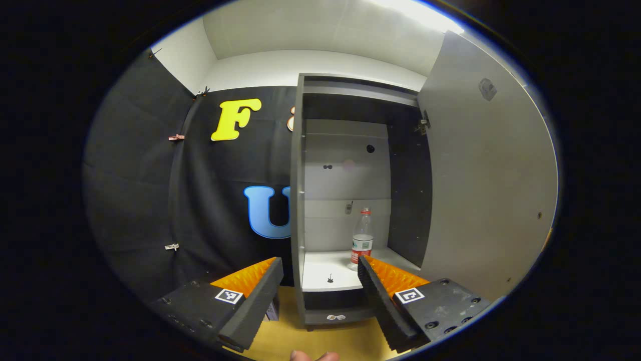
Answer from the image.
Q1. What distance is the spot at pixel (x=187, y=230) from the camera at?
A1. 671 mm

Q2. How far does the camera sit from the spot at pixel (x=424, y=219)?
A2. 382 mm

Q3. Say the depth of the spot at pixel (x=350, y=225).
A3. 600 mm

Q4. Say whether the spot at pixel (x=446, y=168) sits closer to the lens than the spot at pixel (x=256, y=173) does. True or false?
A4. true

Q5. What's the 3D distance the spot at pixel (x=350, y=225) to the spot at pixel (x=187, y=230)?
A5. 923 mm

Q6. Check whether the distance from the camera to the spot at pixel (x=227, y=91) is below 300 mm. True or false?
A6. false

